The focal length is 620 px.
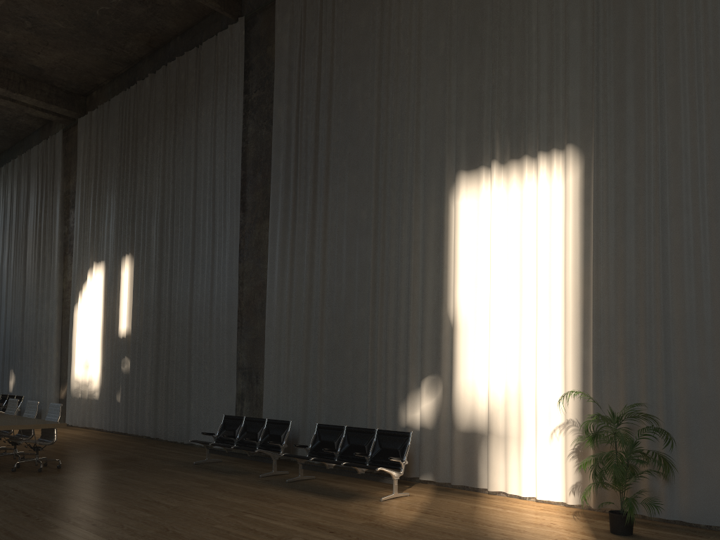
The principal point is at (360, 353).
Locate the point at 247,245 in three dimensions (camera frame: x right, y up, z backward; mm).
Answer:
(-2227, 2141, -12193)

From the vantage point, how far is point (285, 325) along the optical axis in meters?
10.9

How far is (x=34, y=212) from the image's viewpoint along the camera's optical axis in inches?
766

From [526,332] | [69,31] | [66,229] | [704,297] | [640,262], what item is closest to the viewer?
[704,297]

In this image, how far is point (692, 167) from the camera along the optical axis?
6.65 m

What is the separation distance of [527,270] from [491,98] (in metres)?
2.50

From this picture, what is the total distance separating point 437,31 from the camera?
9051 mm

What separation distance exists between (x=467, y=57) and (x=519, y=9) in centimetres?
88

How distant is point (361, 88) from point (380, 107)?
0.58 meters

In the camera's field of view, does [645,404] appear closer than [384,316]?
Yes

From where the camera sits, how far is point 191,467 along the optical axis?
1018cm

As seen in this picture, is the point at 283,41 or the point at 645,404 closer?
the point at 645,404

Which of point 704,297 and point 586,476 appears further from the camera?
point 586,476

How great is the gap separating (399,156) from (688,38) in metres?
4.04

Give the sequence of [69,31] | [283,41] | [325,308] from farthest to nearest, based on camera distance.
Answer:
[69,31] → [283,41] → [325,308]

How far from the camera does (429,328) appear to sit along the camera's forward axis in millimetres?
8882

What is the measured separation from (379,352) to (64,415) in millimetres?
12101

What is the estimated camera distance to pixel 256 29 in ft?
40.3

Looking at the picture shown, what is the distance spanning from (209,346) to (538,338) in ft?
23.6

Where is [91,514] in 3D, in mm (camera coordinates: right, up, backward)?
(-2893, -1730, -6647)

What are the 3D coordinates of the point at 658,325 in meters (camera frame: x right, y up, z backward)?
(3.28, 0.30, -6.78)

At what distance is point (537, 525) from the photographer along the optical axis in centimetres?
656

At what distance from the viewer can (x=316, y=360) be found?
34.1 feet
